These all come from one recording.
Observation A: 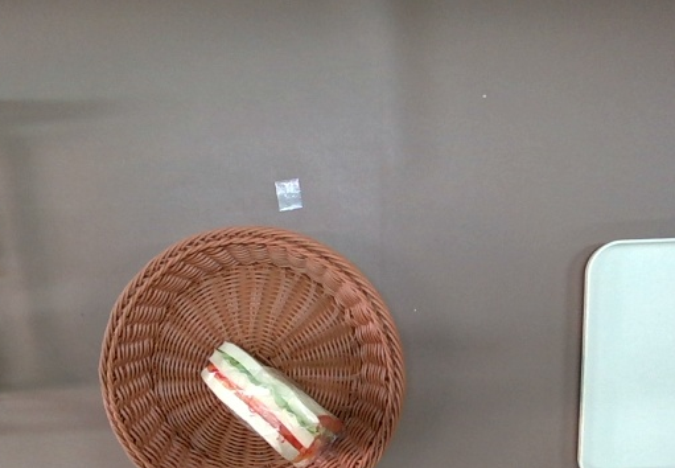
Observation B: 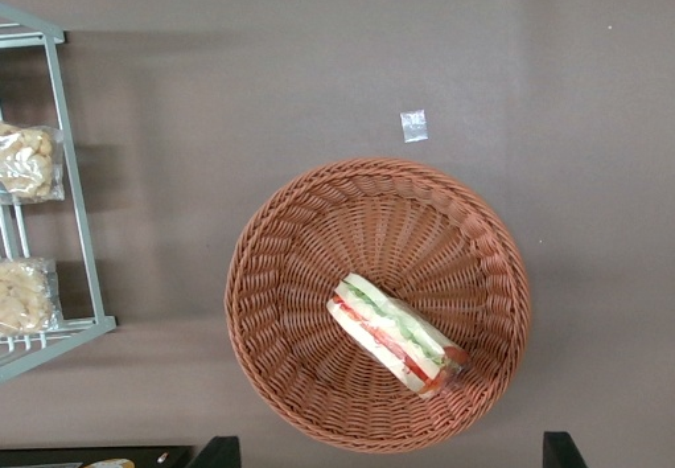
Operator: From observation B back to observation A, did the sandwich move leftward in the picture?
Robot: Yes
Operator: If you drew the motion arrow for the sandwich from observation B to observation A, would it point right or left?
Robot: Left
